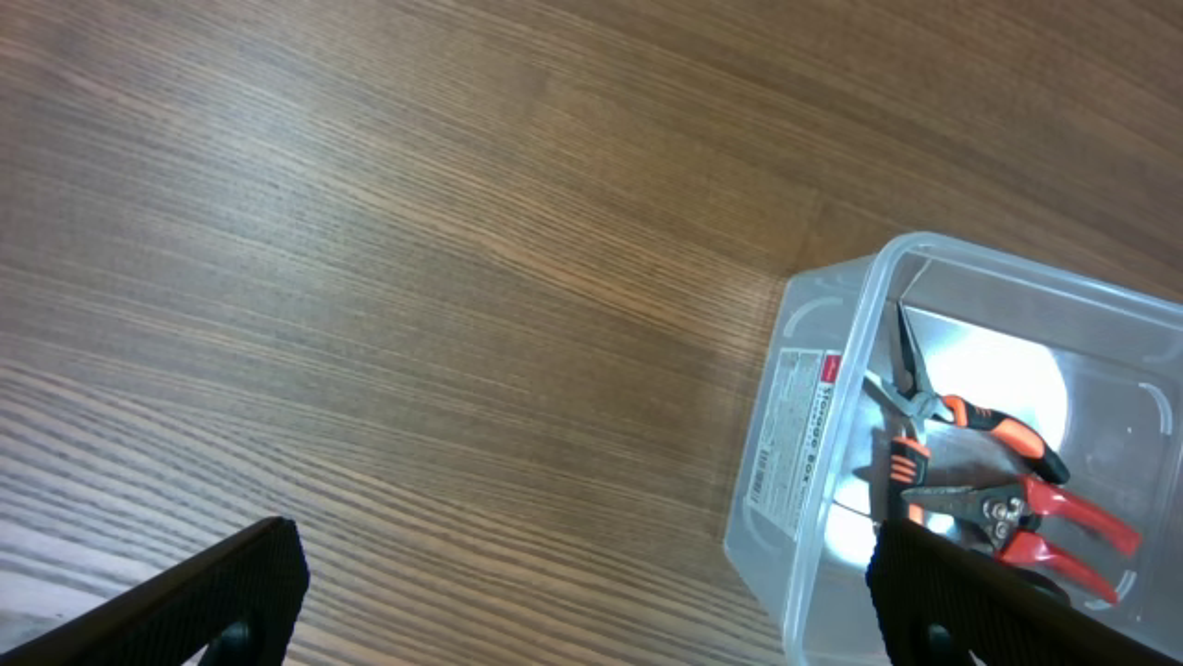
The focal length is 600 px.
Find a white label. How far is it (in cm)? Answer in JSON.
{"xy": [806, 367], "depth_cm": 27.2}
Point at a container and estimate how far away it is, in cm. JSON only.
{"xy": [1048, 345], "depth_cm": 35.8}
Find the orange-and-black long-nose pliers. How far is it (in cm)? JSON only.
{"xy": [921, 404], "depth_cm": 32.9}
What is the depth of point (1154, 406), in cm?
37.4
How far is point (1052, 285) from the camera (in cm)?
24.8
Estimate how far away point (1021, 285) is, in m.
0.25
